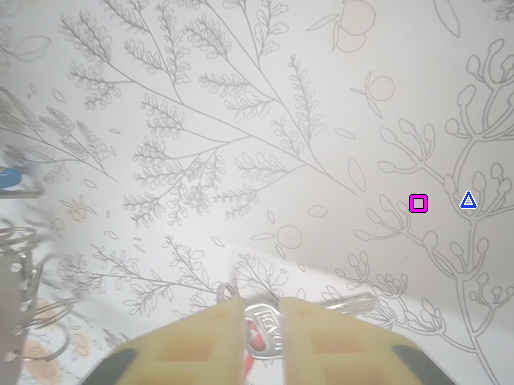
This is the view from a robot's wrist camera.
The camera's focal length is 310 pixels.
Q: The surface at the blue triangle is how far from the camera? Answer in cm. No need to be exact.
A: 9 cm
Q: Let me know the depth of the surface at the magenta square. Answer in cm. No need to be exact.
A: 9 cm
